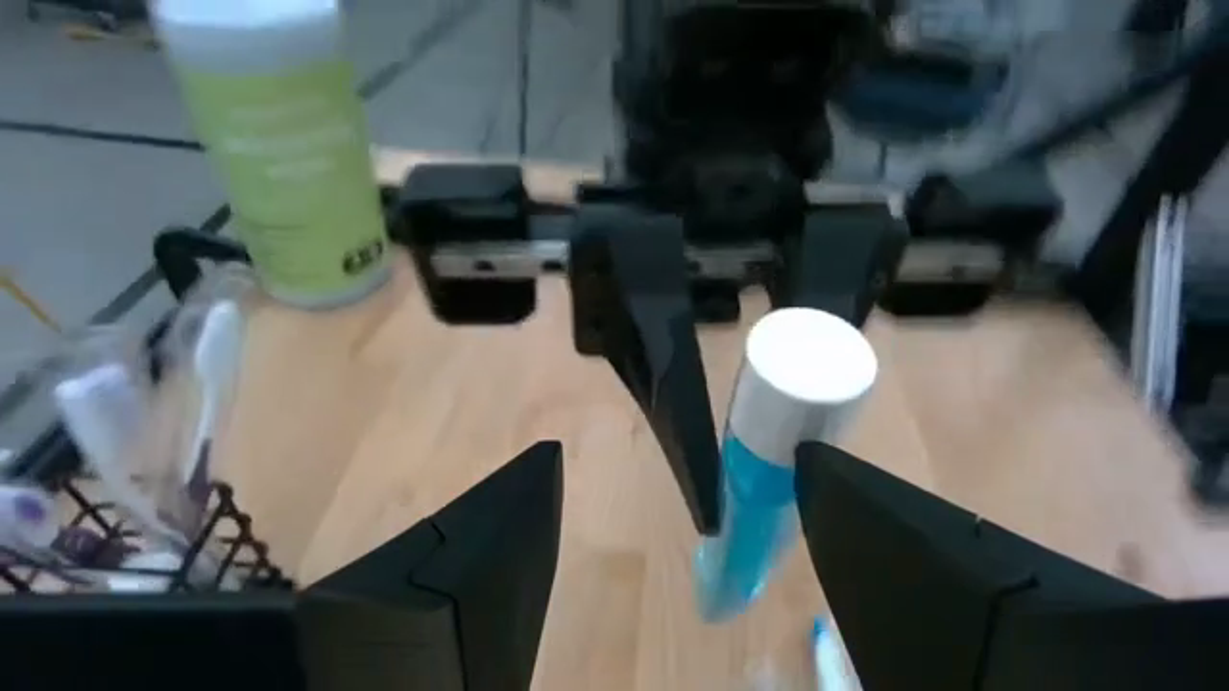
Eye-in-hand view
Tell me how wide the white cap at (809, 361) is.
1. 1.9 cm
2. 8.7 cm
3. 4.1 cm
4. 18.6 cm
1
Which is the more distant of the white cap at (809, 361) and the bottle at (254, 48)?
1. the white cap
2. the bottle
2
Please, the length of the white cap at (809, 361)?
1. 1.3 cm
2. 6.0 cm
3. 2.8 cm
3
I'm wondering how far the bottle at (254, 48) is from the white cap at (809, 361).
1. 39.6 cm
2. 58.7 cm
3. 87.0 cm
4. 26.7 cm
1
